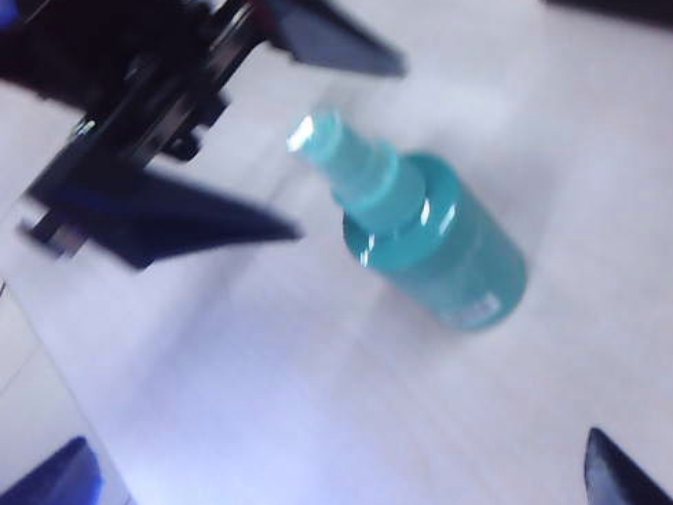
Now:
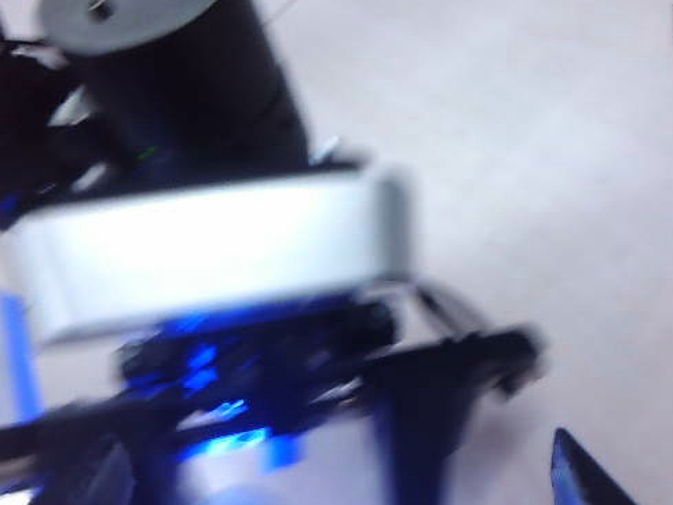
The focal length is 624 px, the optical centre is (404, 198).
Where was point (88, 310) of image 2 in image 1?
moved
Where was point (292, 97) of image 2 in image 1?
moved
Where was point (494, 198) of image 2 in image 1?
hidden
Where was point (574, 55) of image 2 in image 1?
[449, 26]
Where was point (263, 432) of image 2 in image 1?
moved
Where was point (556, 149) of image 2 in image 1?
[440, 118]
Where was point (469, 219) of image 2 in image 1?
hidden
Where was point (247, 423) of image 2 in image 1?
moved
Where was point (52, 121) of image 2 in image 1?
moved
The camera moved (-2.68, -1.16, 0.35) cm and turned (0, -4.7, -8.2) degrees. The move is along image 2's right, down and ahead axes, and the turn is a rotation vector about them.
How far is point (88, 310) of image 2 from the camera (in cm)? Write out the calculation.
In image 1: it moved, so can't triangulate
Estimated depth: about 10.0 cm
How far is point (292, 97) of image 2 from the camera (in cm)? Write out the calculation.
In image 1: it moved, so can't triangulate
Estimated depth: about 21.2 cm
